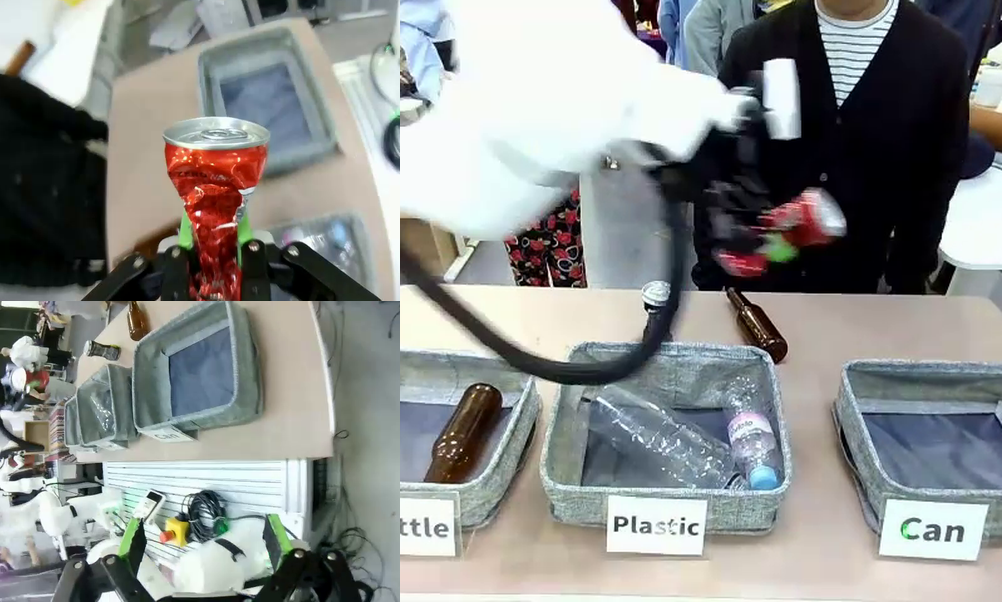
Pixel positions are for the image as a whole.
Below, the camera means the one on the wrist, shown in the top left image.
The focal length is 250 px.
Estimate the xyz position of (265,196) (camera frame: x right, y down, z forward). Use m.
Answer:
(0.122, 0.087, 0.446)

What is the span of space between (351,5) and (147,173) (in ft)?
6.597

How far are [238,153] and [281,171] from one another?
37.0 centimetres

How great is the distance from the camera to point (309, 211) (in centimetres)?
40.6

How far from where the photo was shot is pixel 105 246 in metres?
0.606

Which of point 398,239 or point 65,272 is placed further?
point 65,272

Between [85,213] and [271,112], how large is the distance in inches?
19.87

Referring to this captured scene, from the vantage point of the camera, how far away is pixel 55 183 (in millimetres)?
497

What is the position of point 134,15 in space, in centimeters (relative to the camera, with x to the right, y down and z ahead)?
(-74.8, -154.7, 246.0)

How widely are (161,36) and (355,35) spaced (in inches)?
62.37

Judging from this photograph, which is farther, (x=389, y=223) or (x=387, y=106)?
(x=387, y=106)

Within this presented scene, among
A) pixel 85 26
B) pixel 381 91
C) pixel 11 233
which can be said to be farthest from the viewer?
pixel 85 26

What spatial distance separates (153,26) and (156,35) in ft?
0.977

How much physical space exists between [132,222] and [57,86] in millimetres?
727

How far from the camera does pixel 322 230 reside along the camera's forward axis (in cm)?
32.7

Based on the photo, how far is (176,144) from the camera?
10.9 centimetres

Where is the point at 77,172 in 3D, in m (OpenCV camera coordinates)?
(-0.317, 0.055, 0.576)

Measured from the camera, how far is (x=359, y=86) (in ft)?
1.884

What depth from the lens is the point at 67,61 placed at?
948 mm

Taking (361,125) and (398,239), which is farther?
(361,125)

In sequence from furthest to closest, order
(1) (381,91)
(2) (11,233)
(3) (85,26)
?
(3) (85,26) > (1) (381,91) > (2) (11,233)

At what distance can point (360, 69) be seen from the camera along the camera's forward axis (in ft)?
1.921

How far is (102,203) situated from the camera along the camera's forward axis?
617 millimetres
